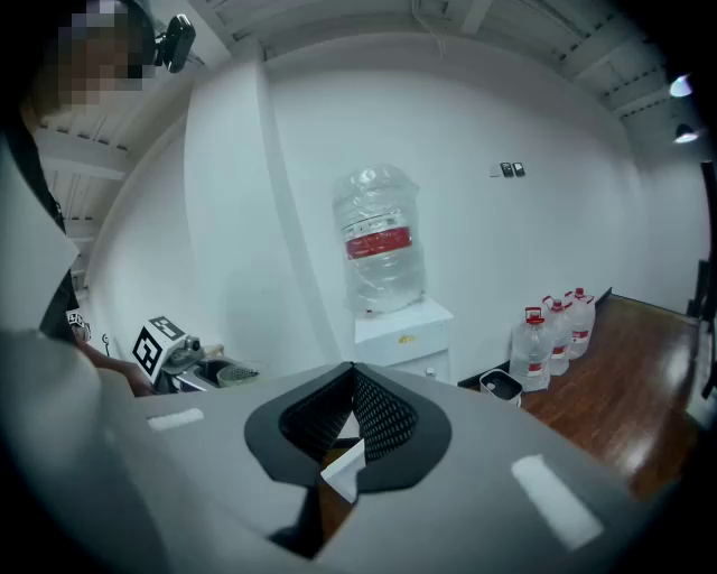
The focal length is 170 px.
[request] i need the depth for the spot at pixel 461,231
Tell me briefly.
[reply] About 33 in from the camera.
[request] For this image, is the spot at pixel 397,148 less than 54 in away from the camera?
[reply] Yes.
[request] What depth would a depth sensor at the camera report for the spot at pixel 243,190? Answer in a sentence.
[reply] I'd say 23 in.
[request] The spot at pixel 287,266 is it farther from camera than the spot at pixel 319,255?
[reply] No.
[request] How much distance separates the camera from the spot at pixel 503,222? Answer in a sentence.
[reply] The spot at pixel 503,222 sits about 32 in away.
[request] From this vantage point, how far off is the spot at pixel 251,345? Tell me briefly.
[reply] 28 in from the camera.
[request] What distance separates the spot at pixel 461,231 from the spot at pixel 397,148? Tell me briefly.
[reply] Roughly 23 in.
